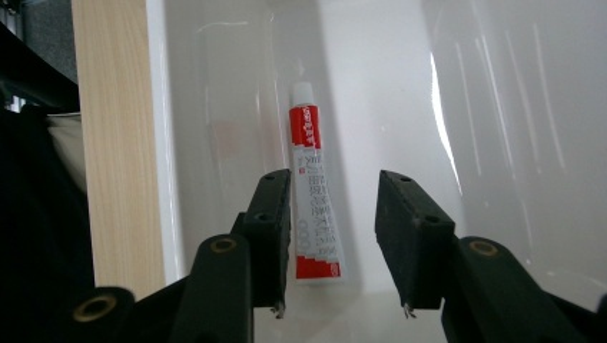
So how far away from us is the surface at <214, 22> in this picture? Answer: Roughly 253 mm.
Which is nearer to the camera, would you say: the surface at <524, 257> or the surface at <65, 297>? Answer: The surface at <524, 257>.
how far away is the surface at <221, 265> from the camera in this shot Answer: Roughly 64 mm.
